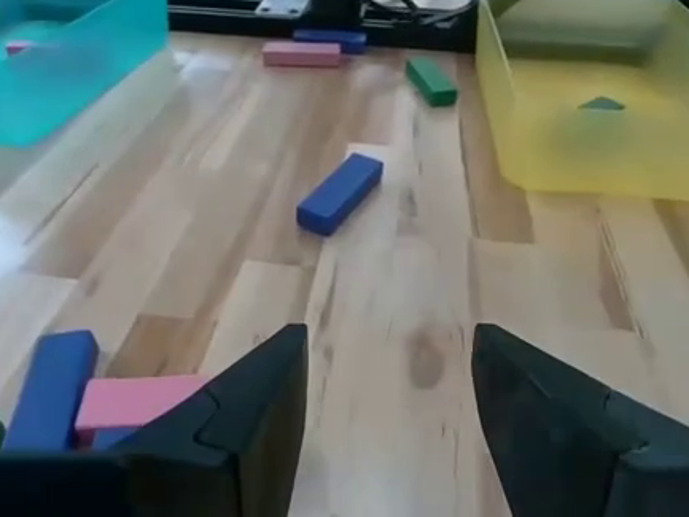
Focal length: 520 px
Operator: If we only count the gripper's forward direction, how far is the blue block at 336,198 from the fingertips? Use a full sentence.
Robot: To be level with the blue block at 336,198, the gripper must still advance 22.6cm.
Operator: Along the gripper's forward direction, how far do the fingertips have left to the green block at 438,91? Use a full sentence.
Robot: Ignoring sideways offset, the green block at 438,91 is ahead of the fingertips along the gripper's axis by 37.7cm.
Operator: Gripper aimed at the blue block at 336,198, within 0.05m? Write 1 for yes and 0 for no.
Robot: 1
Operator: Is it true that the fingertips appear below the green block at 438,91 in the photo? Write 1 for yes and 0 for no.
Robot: 1.
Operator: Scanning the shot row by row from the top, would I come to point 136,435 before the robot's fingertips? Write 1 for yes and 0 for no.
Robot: 0.
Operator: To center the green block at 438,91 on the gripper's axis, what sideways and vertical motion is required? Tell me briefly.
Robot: Go 6.7cm right and 4.1cm up.
